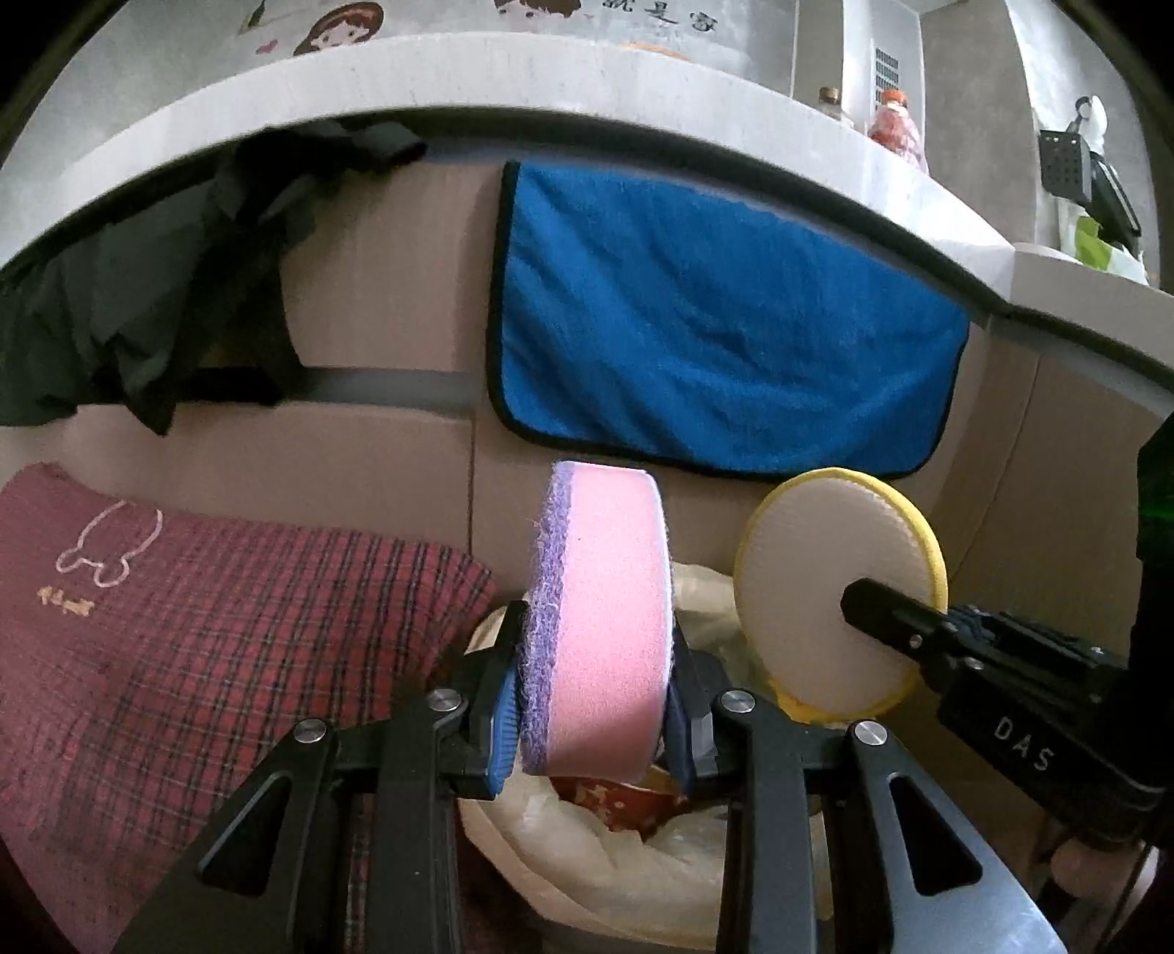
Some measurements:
[request] Looking at this photo, what's the depth of the pink sponge? Reply in plain English.
[reply] Close to 88 millimetres.
[request] Edge to edge, how wide is the pink sponge? Reply in plain English.
[reply] Close to 30 millimetres.
[request] What's the depth of the blue towel in this frame? Reply in plain English.
[reply] It's 240 millimetres away.
